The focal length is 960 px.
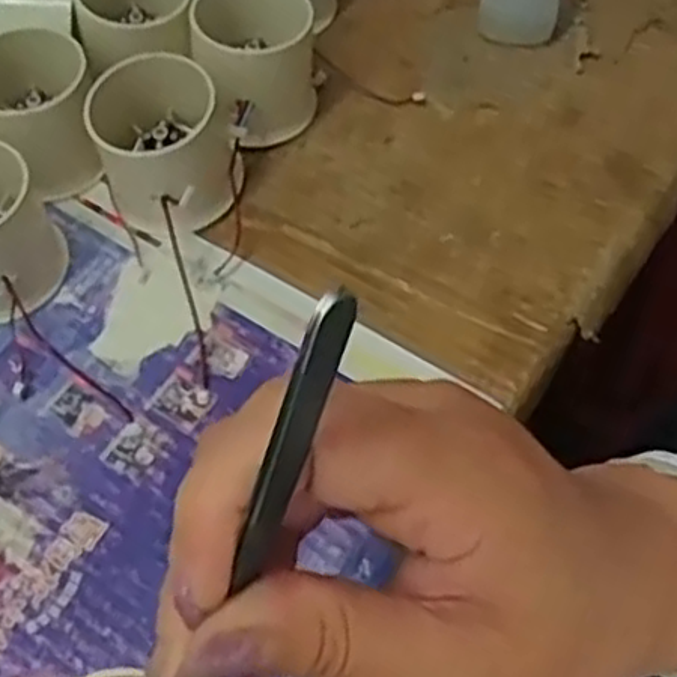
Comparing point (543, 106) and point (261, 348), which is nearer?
point (261, 348)

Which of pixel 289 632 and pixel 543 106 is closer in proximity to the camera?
pixel 289 632

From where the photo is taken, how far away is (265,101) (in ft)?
1.308

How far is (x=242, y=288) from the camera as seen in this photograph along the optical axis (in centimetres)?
37.5

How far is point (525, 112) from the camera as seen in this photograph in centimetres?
42.7

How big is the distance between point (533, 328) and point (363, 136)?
0.120 m

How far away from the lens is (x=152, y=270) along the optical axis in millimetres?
380

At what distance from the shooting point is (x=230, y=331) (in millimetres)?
365

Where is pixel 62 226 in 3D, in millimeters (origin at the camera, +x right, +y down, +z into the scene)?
(-116, -47, 397)

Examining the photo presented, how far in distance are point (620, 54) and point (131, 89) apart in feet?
0.731

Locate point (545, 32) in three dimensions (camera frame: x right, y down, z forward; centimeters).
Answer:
(9.5, -14.0, 43.9)

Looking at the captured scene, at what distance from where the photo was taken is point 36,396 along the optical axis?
1.156ft

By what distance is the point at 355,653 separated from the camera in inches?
7.14

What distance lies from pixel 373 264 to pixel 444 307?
34mm

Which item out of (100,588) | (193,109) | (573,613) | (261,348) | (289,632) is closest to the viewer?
(289,632)

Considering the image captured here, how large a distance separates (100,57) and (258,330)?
0.141m

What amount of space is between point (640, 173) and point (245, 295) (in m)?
0.172

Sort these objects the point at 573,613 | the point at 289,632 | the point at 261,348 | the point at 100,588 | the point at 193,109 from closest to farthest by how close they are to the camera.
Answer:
1. the point at 289,632
2. the point at 573,613
3. the point at 100,588
4. the point at 261,348
5. the point at 193,109

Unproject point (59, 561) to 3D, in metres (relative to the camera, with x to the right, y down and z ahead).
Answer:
(-0.093, 0.074, 0.318)

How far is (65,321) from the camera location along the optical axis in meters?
0.370

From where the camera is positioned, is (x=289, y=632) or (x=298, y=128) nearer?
(x=289, y=632)

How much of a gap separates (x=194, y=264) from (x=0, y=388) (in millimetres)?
88

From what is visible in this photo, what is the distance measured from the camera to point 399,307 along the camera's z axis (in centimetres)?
36.8
